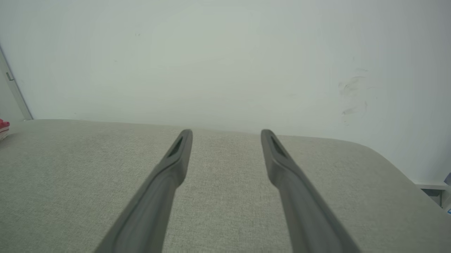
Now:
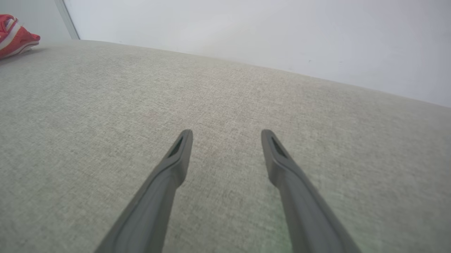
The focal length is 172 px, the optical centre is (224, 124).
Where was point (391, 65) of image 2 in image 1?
[270, 113]
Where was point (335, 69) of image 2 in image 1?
[242, 119]
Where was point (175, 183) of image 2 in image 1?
on the gripper
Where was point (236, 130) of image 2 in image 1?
hidden
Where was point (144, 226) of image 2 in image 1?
on the gripper
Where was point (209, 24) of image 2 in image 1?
[154, 98]
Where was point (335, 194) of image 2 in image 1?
[211, 186]
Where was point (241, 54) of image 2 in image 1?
[181, 116]
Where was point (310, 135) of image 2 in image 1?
[207, 166]
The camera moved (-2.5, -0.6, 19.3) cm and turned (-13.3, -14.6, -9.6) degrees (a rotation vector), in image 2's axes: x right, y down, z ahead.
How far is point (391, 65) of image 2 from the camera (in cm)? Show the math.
In image 1: (270, 113)
Lens distortion: too large to triangulate
Estimated depth ~ 36.1 cm
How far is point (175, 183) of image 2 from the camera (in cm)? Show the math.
In image 1: it moves with the camera, so can't triangulate
Estimated depth ~ 8.0 cm
